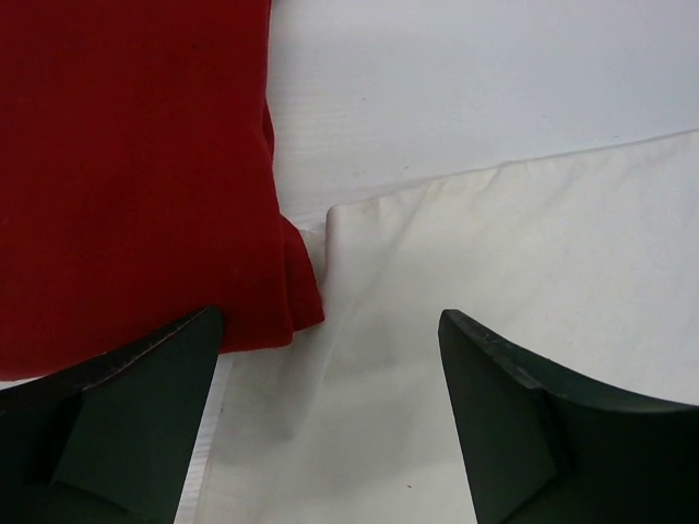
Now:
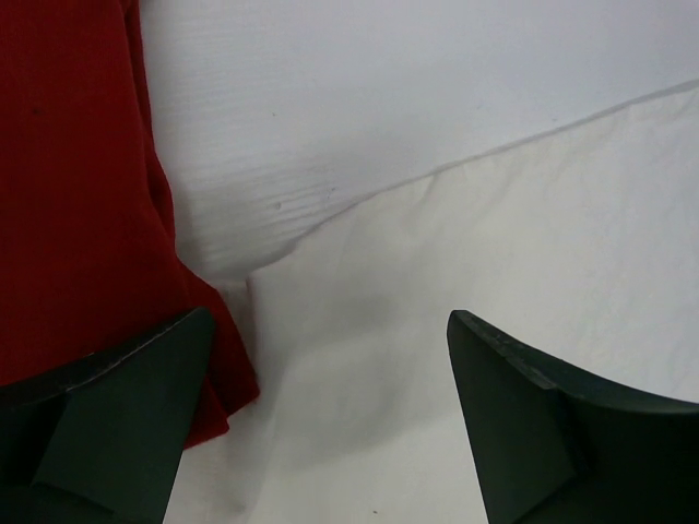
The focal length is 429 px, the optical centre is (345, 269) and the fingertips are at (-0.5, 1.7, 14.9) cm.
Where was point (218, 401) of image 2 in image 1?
[289, 314]
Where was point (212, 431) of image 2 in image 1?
[276, 340]
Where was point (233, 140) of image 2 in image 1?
[329, 116]
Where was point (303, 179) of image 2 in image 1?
[382, 155]
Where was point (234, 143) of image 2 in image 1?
[330, 119]
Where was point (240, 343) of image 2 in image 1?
[312, 274]
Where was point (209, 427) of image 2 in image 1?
[274, 335]
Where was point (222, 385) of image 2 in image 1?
[292, 304]
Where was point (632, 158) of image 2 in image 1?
[695, 181]
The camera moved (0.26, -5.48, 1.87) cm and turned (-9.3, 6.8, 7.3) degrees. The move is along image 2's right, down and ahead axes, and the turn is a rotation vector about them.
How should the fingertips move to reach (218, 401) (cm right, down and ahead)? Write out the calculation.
Same point in image 1: (289, 314)
Lens distortion: small
Without the rotation = (289, 314) rotated by (9.3, -6.8, -7.3) degrees = (238, 255)
Disparity in y = 255 - 401 = -146 px
Pixels from centre = 255 - 269 = -14 px
Depth = (focal length × move down - pixels from centre × move ahead) / disparity = (429 × (-5.48) - (-14) × 1.87) / (-146) = (-2350.92 - (-26.18)) / (-146) = -2324.74 / (-146) = 15.9 cm
Right of the camera = (x - centre x) × depth / focal length = (218 - 345) × 15.9 / 429 = -4.7 cm
Down from the camera = (y - centre y) × depth / focal length = (401 - 269) × 15.9 / 429 = 4.9 cm
From the fingertips = (right, down, depth) - fingertips = (-4.7, 4.9, 15.9) - (-0.5, 1.7, 14.9) = (-4.2, 3.2, 1.0) cm
Is that point where the fingertips would close? no
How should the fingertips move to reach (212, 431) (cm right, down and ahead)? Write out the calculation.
Same point in image 1: (276, 340)
Lens distortion: small
Without the rotation = (276, 340) rotated by (9.3, -6.8, -7.3) degrees = (229, 282)
Disparity in y = 282 - 431 = -149 px
Pixels from centre = 282 - 269 = 13 px
Depth = (focal length × move down - pixels from centre × move ahead) / disparity = (429 × (-5.48) - 13 × 1.87) / (-149) = (-2350.92 - 24.31) / (-149) = -2375.23 / (-149) = 15.9 cm
Right of the camera = (x - centre x) × depth / focal length = (212 - 345) × 15.9 / 429 = -4.9 cm
Down from the camera = (y - centre y) × depth / focal length = (431 - 269) × 15.9 / 429 = 6.0 cm
From the fingertips = (right, down, depth) - fingertips = (-4.9, 6.0, 15.9) - (-0.5, 1.7, 14.9) = (-4.4, 4.3, 1.0) cm
Is that point where the fingertips would close? no
